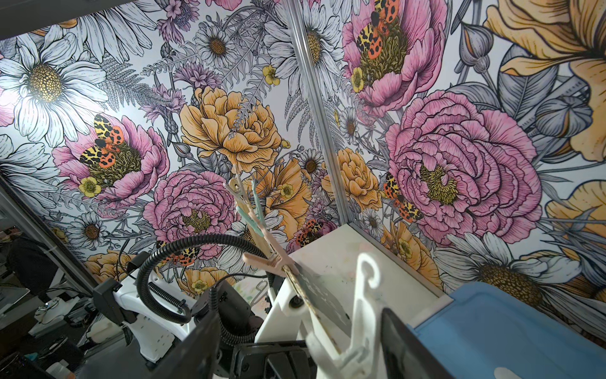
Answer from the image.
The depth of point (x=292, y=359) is 9 inches.
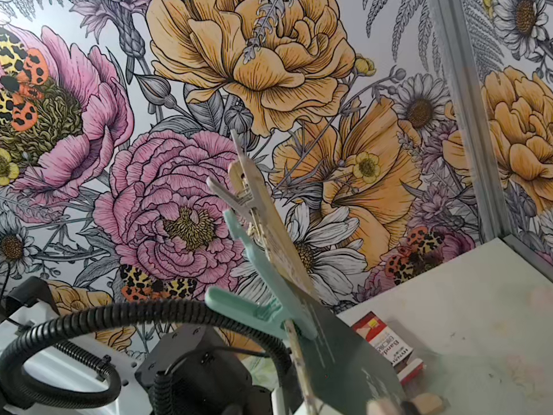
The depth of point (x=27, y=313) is 17 inches.
